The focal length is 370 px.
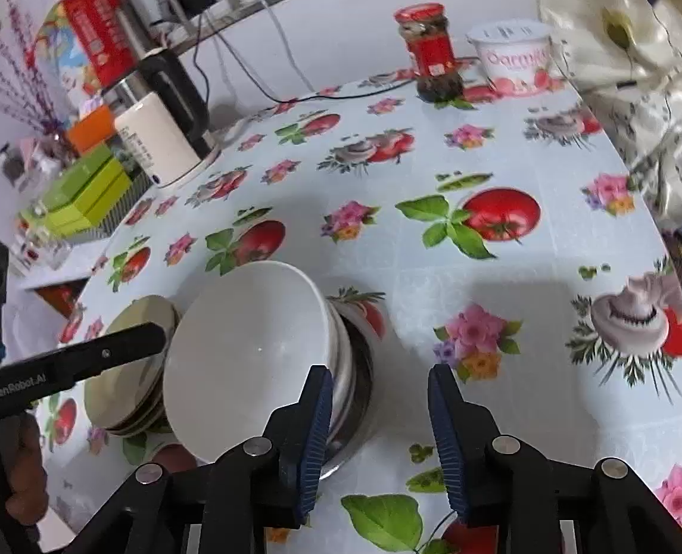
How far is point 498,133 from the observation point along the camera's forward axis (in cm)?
35.6

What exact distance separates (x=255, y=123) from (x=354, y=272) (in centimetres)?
50.1

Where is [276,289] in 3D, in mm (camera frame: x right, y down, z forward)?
(-33, 6, 188)

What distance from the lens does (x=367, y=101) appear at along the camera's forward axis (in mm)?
532

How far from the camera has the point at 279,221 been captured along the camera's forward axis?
398mm

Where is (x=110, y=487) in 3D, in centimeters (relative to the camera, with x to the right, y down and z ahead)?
(-22.9, 19.9, 25.9)

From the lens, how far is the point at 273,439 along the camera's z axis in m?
0.08

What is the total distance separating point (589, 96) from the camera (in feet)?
1.47

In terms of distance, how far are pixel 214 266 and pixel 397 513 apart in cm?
31.3

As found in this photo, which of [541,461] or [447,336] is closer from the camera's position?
[541,461]

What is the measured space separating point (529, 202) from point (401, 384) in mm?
186

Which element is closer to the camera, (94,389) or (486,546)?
(486,546)

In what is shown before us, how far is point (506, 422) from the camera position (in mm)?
183

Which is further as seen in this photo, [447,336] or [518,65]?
[518,65]

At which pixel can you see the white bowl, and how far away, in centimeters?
(252,352), 19.2 centimeters

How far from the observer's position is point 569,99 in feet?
1.15

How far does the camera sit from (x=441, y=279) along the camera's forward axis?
26.4 cm

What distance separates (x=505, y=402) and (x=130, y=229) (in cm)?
64.8
